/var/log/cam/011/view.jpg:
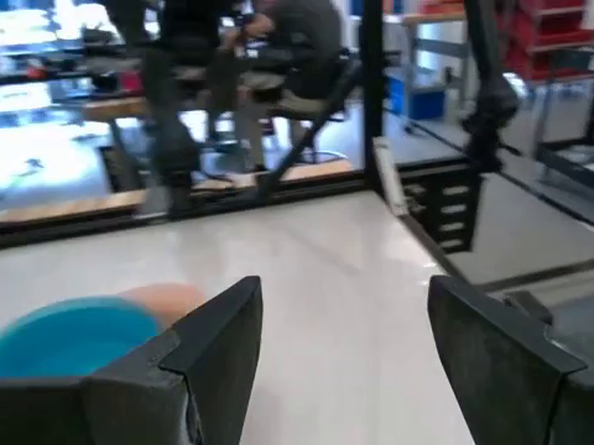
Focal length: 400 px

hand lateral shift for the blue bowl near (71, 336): 21.1 cm left
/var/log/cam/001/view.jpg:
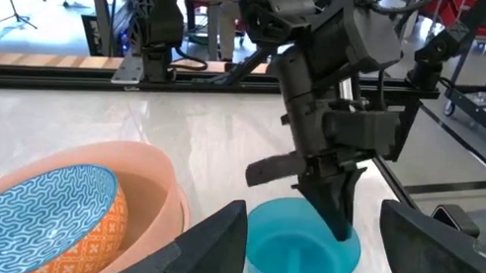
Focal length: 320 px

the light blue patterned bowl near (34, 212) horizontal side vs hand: left
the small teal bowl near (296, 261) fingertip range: 24.4 cm
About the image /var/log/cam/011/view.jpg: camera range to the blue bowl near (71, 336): 33.7 cm
